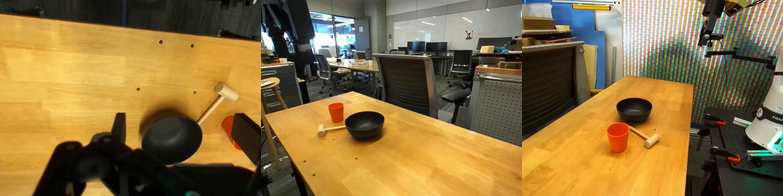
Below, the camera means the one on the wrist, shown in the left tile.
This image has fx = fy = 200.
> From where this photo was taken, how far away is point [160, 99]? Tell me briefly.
Looks like 543 mm.
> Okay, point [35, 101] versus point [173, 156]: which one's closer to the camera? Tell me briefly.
The closer one is point [35, 101].
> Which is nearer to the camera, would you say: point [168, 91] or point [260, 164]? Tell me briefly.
Point [260, 164] is closer to the camera.
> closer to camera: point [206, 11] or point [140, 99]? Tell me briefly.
I'd say point [140, 99].
